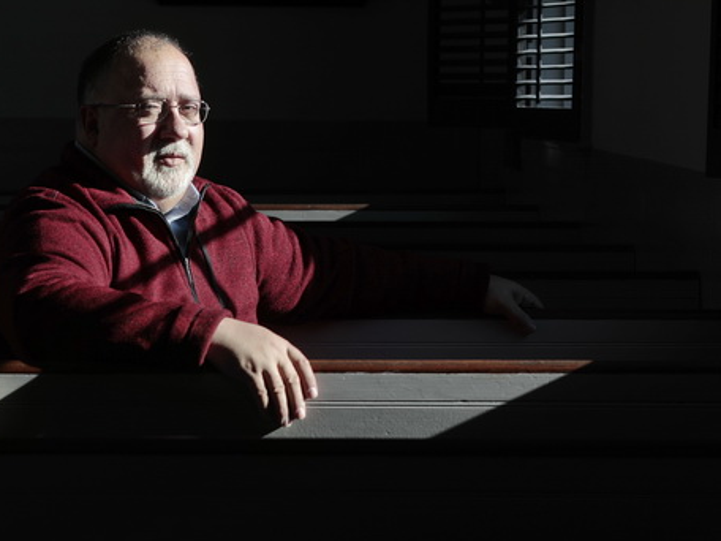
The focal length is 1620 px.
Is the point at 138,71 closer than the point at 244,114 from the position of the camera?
Yes

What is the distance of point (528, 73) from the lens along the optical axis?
539cm

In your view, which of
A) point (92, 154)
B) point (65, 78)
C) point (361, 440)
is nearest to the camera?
point (361, 440)

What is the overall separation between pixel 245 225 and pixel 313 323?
0.66 feet

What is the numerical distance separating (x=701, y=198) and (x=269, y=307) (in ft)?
4.00

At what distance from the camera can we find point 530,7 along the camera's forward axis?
526cm

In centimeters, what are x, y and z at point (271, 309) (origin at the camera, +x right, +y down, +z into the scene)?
(-15, 6, 270)

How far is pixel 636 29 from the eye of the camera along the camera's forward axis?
423 centimetres

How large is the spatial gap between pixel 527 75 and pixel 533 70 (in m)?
0.14

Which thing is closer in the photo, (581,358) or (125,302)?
(125,302)

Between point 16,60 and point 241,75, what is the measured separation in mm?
993

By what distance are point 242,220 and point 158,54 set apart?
30cm

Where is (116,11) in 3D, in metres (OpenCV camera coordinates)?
(-1.08, -1.14, 7.17)

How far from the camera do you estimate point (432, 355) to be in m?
2.67

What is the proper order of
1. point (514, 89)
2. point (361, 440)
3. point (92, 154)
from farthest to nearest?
point (514, 89) → point (92, 154) → point (361, 440)

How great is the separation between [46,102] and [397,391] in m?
5.40

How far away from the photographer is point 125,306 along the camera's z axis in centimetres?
207

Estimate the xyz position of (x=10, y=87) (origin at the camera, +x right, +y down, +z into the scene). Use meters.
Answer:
(-1.56, -0.81, 7.21)

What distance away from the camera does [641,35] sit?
4172 millimetres

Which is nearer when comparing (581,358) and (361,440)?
(361,440)

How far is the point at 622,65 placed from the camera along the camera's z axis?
438 centimetres

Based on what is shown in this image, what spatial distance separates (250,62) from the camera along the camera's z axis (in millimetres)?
7235

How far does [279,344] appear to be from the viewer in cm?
202
